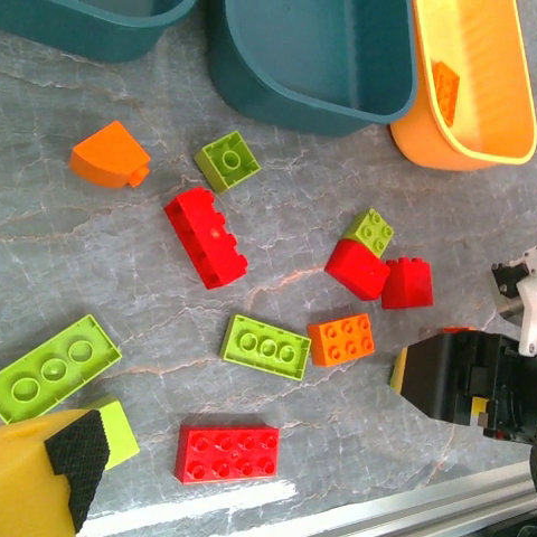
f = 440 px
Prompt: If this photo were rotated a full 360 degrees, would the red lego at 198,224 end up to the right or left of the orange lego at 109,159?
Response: Right.

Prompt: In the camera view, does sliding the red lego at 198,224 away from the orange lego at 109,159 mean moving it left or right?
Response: Right.

